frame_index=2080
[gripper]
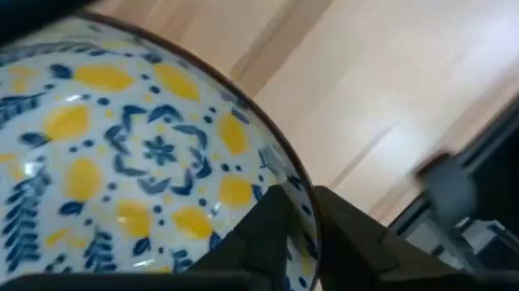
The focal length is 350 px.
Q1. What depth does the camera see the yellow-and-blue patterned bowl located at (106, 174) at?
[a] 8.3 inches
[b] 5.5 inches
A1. b

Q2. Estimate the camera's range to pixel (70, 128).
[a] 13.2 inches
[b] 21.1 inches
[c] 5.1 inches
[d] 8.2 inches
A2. c

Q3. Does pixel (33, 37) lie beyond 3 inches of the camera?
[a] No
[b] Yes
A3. b

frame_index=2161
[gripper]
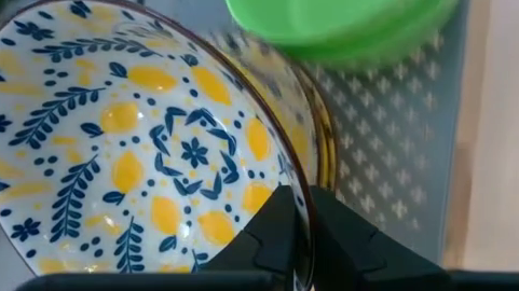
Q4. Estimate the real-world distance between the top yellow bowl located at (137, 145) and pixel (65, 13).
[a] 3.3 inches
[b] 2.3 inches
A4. b

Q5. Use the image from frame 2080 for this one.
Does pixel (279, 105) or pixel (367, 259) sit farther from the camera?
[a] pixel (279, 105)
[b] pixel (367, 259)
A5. a

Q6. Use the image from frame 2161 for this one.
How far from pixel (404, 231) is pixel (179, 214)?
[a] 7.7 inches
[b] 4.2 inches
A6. b

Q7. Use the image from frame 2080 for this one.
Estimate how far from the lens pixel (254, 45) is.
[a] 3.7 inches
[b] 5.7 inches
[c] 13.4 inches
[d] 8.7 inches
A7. b

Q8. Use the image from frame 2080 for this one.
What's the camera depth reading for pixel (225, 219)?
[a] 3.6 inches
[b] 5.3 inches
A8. b

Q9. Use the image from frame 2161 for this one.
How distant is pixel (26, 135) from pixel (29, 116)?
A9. 0.3 inches

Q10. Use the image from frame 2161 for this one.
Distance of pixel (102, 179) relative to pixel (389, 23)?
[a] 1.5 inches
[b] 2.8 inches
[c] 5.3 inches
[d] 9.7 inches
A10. c

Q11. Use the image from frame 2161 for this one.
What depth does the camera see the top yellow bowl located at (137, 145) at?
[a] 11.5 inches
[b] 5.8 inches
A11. b

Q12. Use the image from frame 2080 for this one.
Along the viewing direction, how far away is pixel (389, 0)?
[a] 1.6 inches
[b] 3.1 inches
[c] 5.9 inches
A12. c

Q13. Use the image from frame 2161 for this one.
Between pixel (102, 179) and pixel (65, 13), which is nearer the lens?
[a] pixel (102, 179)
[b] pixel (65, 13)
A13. b

